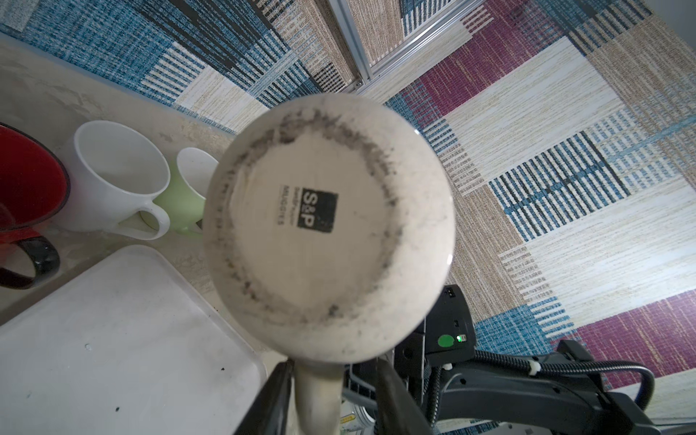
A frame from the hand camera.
In this image, the depth of the handle @ [320, 392] is roughly 85 millimeters.
Measured from the camera, the surface at [290, 189] is 71 millimeters away.
Straight-line distance, the surface at [493, 249] to the handle @ [320, 392]: 674 millimeters.
The camera's distance to the surface at [157, 104] is greater than its distance to the surface at [401, 248] by 406 millimeters.
In this image, the depth of the surface at [493, 249] is roughly 618 millimeters.
The range from the camera to the surface at [544, 187] is 579 millimeters.
The estimated distance from the surface at [497, 232] to the surface at [290, 189] is 695 millimeters.
Seen from the camera, the surface at [497, 232] lies at a depth of 615 millimeters.
